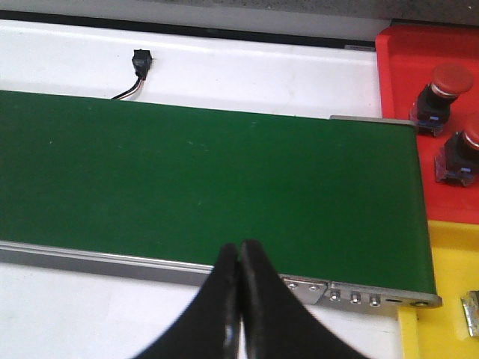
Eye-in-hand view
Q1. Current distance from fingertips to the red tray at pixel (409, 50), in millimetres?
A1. 433 mm

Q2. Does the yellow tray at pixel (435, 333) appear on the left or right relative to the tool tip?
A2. Right

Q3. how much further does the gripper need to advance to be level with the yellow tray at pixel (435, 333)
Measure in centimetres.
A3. 13.9 cm

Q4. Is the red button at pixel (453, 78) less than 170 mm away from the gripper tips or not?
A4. No

